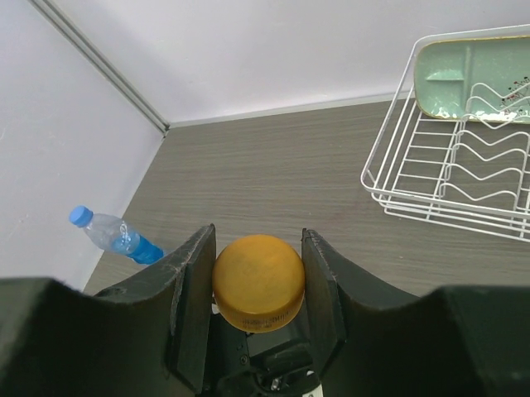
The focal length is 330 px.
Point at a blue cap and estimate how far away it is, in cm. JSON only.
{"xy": [81, 215], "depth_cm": 52.0}
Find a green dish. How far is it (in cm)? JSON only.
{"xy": [475, 78], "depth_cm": 47.7}
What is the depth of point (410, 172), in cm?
53.3
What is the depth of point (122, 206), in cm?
87.5
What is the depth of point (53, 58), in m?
0.750
